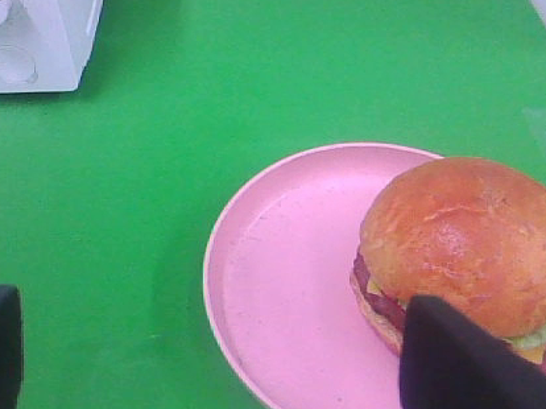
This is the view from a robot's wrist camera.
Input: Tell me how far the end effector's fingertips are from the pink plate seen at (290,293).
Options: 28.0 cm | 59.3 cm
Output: 28.0 cm
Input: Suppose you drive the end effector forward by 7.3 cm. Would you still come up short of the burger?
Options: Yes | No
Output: Yes
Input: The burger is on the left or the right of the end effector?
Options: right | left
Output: right
